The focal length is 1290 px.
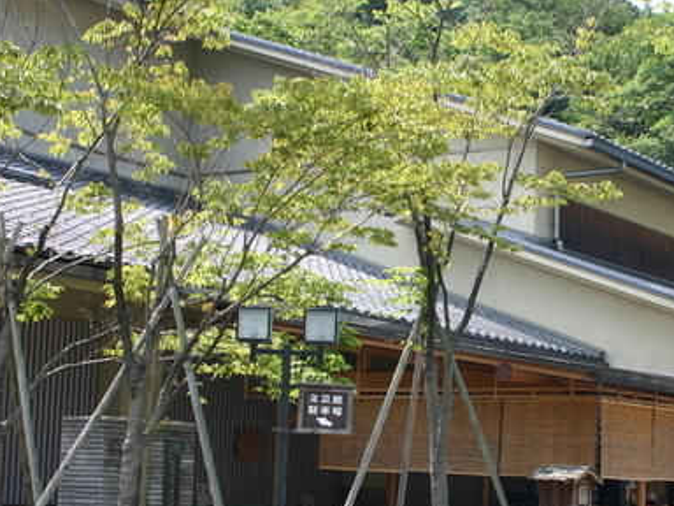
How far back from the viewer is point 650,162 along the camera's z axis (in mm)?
21743

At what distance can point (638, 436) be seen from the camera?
50.6 ft

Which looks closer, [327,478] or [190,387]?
[190,387]

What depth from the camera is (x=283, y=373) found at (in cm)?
1138

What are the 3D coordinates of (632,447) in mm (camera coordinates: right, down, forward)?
(3568, 2343, 15305)

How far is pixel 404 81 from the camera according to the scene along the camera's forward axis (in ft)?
44.2

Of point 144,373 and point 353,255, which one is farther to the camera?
point 353,255

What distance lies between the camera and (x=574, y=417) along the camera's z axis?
48.8 ft

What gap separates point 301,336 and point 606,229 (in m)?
9.75

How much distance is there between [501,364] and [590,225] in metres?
8.16

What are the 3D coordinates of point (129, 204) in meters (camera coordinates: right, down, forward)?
(-2.56, -0.59, 16.42)

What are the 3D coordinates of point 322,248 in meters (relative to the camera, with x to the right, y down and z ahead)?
(-0.14, -0.04, 13.09)

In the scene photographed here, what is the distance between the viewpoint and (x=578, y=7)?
15.5 meters

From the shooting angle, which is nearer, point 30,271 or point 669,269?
point 30,271

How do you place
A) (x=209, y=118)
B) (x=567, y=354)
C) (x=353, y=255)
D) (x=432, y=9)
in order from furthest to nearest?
(x=353, y=255), (x=567, y=354), (x=432, y=9), (x=209, y=118)

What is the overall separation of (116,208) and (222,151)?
5.93 feet

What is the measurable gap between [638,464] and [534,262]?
5771 mm

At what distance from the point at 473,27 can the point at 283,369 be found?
15.7ft

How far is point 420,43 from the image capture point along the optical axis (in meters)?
15.4

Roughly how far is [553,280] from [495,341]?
500 centimetres

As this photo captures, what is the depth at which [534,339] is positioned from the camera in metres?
18.7

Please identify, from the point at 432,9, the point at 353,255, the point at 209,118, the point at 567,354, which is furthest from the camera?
the point at 353,255

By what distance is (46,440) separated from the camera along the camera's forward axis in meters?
16.0
